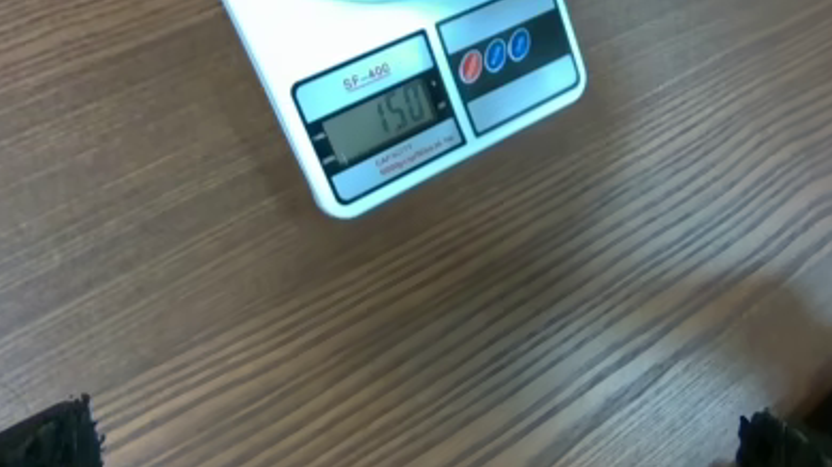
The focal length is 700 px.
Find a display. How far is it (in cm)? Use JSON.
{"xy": [395, 114], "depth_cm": 30.2}
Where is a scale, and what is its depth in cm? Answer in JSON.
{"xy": [408, 73], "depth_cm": 30.3}
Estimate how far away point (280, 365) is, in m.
0.298
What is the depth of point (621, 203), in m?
0.377
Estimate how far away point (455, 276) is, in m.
0.333
